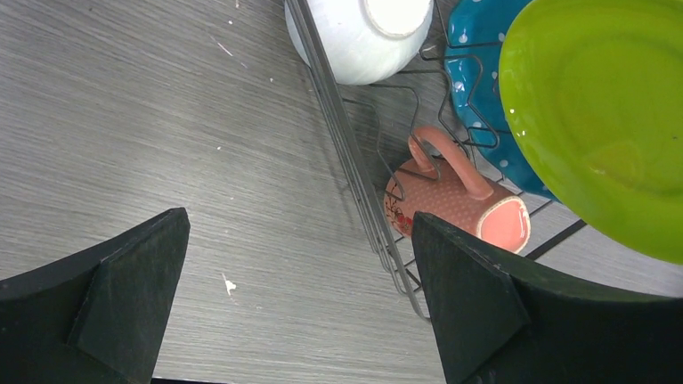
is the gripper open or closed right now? the gripper is open, with a wide gap between its fingers.
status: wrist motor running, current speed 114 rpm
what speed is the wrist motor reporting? the wrist motor is reporting 114 rpm.
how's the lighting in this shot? it's lit well enough to see everything clearly, with a few shiny reflections.
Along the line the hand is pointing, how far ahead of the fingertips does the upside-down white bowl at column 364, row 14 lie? Approximately 0.162 m
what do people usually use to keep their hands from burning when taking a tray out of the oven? oven mitts
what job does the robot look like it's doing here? handling dishes at a drying rack
